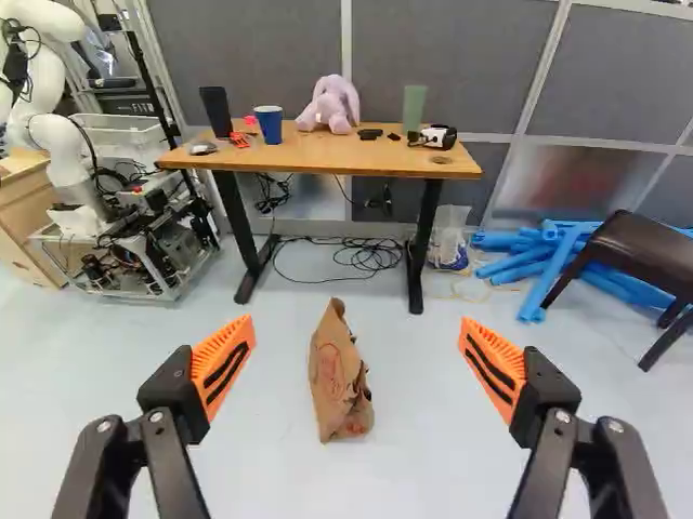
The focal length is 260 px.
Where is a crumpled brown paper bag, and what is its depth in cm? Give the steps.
Position in the image: (339, 380)
Edges: (325, 309), (349, 437)
Size in the image = sqrt((349 - 325)**2 + (437 - 309)**2) = 130 px
True size ~ 43.6 cm
Distance from the camera = focal length * true size / size in the image = 260 * 43.6 / 130 = 87.2 cm
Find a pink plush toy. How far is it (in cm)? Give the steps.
Position in the image: (330, 105)
Edges: (327, 126), (332, 74)
Size in the image = sqrt((332 - 327)**2 + (126 - 74)**2) = 52 px
True size ~ 22.4 cm
Distance from the camera = focal length * true size / size in the image = 260 * 22.4 / 52 = 112.0 cm
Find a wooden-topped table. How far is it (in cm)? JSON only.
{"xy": [325, 161], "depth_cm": 87.1}
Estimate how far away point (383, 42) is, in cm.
108.6
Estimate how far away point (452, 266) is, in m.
1.462
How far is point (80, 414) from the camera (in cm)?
92.2
